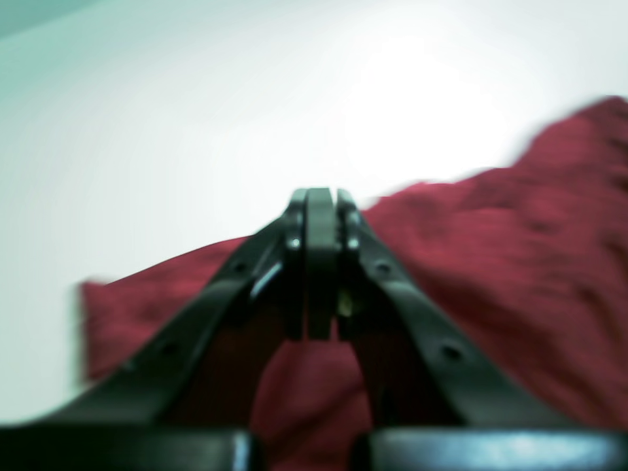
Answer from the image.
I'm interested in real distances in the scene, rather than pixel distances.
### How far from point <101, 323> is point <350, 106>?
From point <350, 106> to point <101, 323> it is 0.209 m.

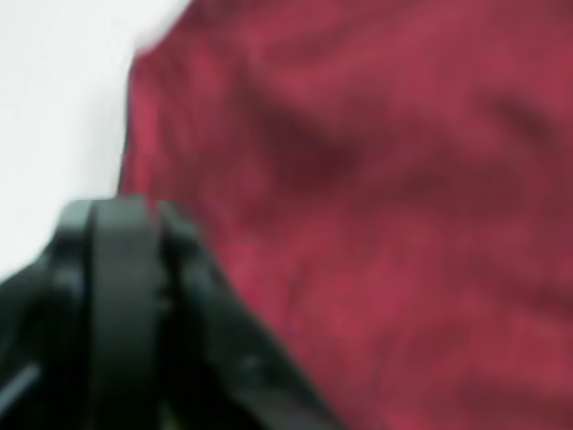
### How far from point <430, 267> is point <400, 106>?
From point <400, 106> to point <430, 267> it is 0.039 m.

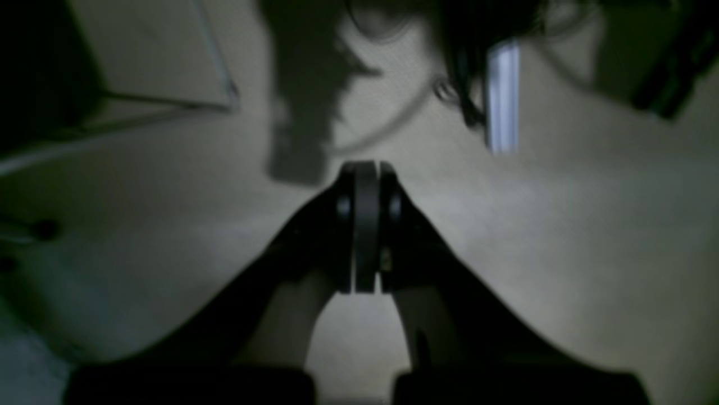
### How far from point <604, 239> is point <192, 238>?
From point <192, 238> to point <604, 239> it is 0.361 m.

